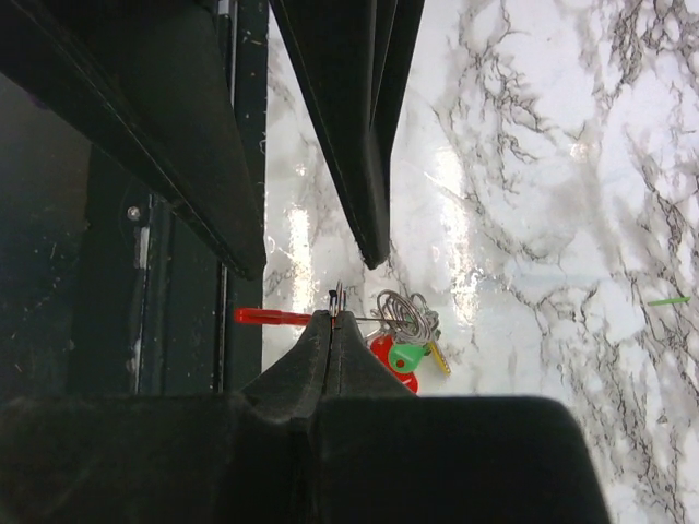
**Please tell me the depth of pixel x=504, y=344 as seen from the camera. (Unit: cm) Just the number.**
30.3

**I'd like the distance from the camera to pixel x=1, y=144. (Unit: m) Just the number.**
0.400

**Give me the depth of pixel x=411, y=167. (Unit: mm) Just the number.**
343

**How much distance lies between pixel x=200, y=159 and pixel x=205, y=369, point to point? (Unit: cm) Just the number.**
26.2

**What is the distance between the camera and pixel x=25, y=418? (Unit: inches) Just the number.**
1.3

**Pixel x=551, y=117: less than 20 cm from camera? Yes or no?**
no

